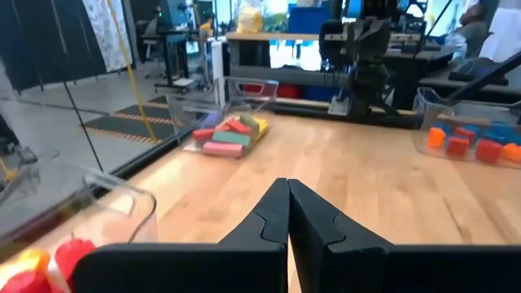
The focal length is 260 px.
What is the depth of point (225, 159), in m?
0.513
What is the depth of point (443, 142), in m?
0.515
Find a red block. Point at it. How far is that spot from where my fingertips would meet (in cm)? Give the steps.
Where the fingertips would meet: at (287, 195), depth ≈ 11.0 cm
Red block: at (489, 149), depth ≈ 49.2 cm
Forward = object depth - fingertip depth = 49.2 - 11.0 = 38.2 cm
Right of the fingertips ≈ 41.8 cm
Down from the fingertips ≈ -1.9 cm
Straight-line distance = √(forward² + right² + down²) = √(38.2² + 41.8² + (-1.9)²) = 56.7 cm
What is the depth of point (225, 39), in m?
2.602
